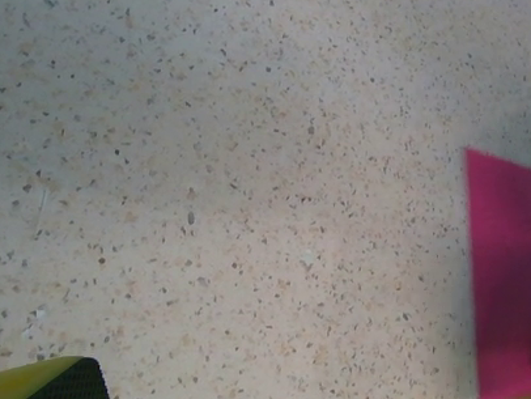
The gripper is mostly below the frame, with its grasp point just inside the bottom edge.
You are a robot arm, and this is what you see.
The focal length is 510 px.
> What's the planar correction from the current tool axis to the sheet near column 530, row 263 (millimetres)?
137 millimeters to the right; 144 millimeters down.
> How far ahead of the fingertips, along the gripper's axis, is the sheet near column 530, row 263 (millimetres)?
Approx. 251 millimeters.
